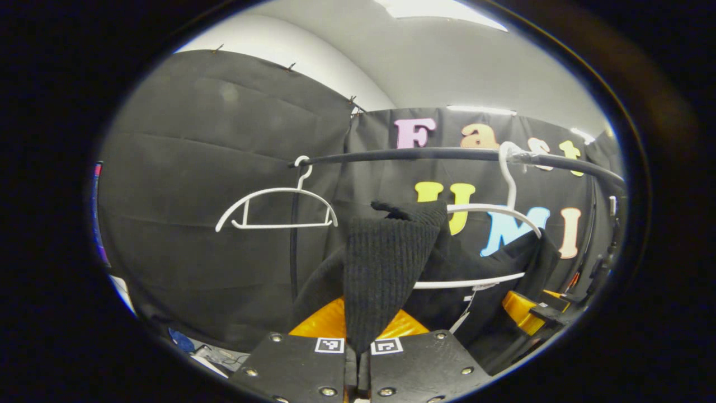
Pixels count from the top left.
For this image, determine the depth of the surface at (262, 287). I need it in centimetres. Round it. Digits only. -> 82
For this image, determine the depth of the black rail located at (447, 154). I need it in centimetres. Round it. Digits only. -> 25
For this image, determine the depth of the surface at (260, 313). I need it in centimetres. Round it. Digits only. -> 78
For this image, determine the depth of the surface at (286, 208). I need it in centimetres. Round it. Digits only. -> 98
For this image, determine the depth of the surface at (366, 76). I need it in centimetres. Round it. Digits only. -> 254
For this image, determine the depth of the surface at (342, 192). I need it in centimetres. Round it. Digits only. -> 127
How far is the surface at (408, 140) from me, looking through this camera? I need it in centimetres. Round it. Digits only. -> 122
